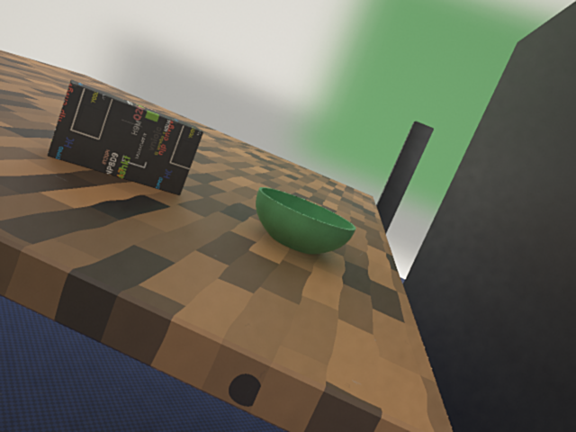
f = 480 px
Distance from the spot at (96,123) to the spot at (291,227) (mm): 197
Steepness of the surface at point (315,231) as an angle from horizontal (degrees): 77
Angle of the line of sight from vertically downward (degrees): 80
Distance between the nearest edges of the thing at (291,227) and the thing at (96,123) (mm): 71
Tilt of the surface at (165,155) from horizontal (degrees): 90
